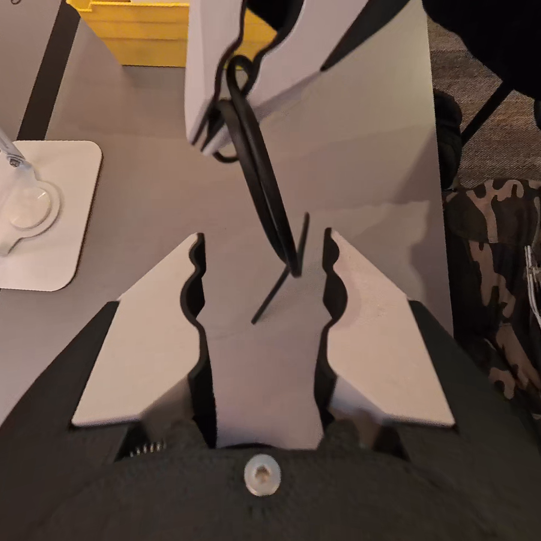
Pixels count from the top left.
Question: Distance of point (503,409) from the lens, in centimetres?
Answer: About 6.4 cm

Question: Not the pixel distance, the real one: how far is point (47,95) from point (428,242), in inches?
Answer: About 24.0 in

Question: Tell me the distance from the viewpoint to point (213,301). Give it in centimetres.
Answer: About 37.5 cm

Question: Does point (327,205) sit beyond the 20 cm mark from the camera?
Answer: Yes

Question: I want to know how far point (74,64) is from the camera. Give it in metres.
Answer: About 0.484 m

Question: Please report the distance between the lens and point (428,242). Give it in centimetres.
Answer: About 37.0 cm

